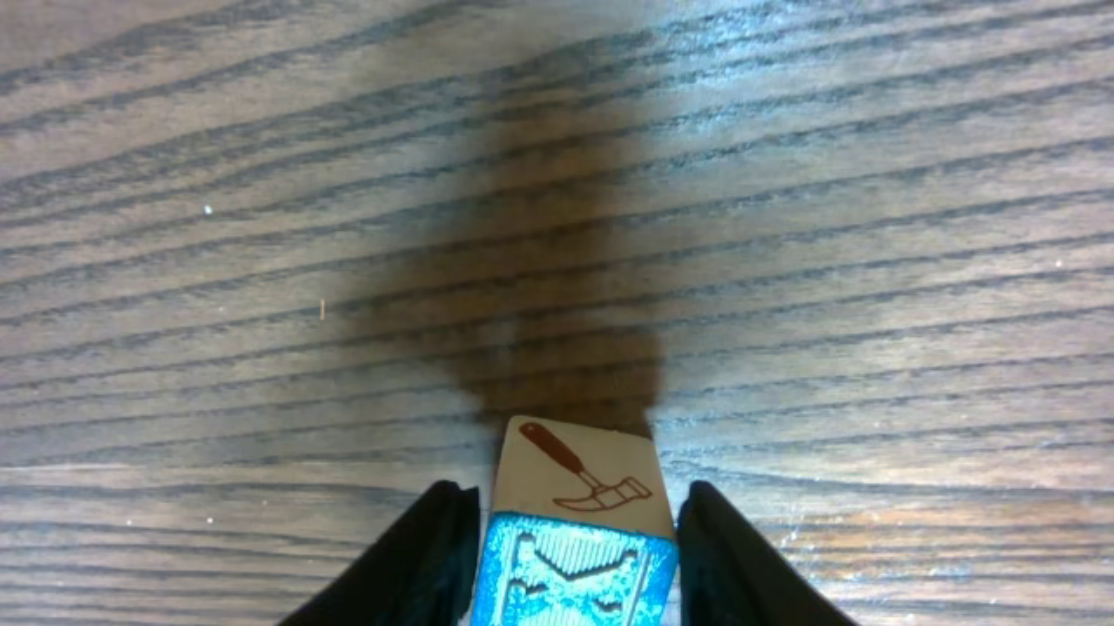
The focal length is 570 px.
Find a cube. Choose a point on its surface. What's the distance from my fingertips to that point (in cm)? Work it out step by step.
Where the fingertips would meet: at (553, 514), depth: about 9.5 cm
Cube: at (578, 566), depth: about 8.4 cm
Forward = object depth - fingertip depth = 8.4 - 9.5 = -1.1 cm
Right of the fingertips: about 0.4 cm
Down from the fingertips: about 0.4 cm
Straight-line distance = sqrt(forward^2 + right^2 + down^2) = sqrt((-1.1)^2 + 0.4^2 + 0.4^2) = 1.2 cm
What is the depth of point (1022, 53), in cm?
9.1
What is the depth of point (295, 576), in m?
0.132
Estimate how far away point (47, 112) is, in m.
0.100
